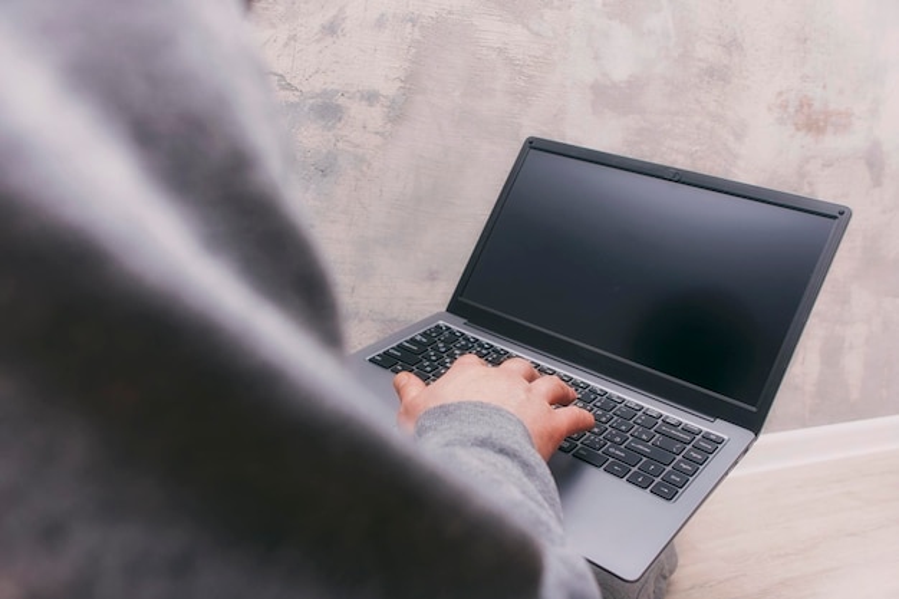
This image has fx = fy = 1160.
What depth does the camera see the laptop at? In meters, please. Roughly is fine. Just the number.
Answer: 1.06
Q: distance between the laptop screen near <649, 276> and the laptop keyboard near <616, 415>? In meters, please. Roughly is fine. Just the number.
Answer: 0.14
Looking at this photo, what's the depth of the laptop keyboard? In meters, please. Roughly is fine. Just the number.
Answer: 1.00
